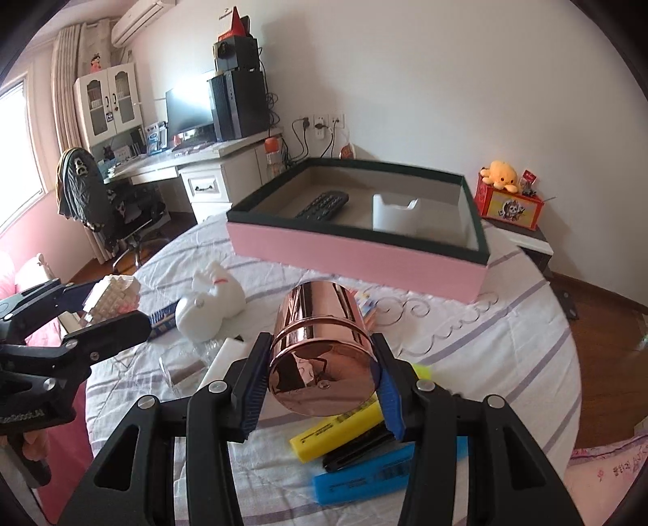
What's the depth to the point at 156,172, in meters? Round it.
around 1.07 meters
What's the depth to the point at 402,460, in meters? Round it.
around 0.11 meters
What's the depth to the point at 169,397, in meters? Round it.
around 0.16 meters
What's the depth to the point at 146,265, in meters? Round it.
around 0.30 meters
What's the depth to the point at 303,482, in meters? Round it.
around 0.11 meters
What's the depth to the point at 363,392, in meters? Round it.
around 0.09 meters
